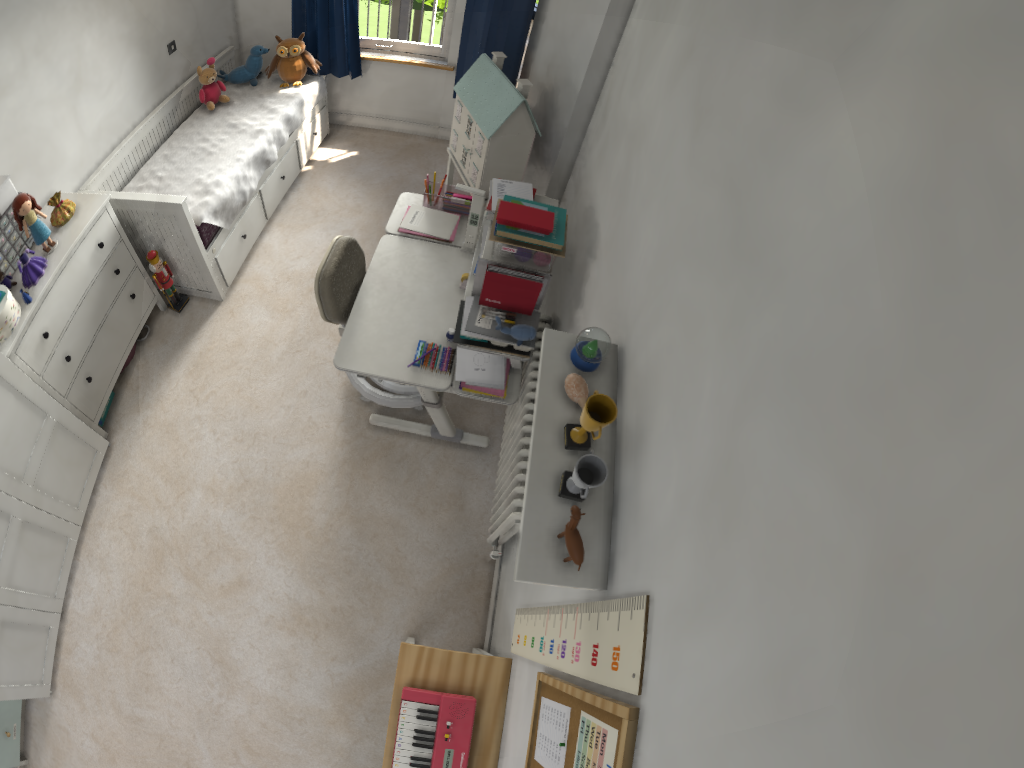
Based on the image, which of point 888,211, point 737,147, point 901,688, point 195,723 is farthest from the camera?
point 195,723

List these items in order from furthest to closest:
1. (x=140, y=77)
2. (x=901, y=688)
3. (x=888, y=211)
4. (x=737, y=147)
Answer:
(x=140, y=77)
(x=737, y=147)
(x=888, y=211)
(x=901, y=688)

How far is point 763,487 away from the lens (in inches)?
18.38

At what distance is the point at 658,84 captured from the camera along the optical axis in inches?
42.64

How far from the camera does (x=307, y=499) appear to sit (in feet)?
6.935

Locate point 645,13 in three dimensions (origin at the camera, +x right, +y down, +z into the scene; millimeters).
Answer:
(485, -1347, 1310)

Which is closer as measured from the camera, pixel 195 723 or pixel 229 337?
pixel 195 723

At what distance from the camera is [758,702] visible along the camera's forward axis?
357 mm

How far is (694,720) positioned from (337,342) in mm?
2495

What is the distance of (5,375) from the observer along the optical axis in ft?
3.677

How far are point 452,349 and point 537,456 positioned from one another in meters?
1.045

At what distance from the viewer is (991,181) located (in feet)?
0.664

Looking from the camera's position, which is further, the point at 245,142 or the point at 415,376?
the point at 245,142

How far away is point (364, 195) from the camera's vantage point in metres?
3.109

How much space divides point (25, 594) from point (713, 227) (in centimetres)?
290.1

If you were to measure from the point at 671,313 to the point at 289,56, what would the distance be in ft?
10.803

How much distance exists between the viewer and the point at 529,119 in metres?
1.982

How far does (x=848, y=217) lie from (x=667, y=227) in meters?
0.542

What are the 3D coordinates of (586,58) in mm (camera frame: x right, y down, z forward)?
(342, -1494, 1806)

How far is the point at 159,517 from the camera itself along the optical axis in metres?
1.877

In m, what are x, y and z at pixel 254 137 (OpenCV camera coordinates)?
(-1.610, -1.541, 2.387)

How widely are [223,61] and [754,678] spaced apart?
14.183 feet

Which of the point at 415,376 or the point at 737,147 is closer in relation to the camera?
the point at 737,147
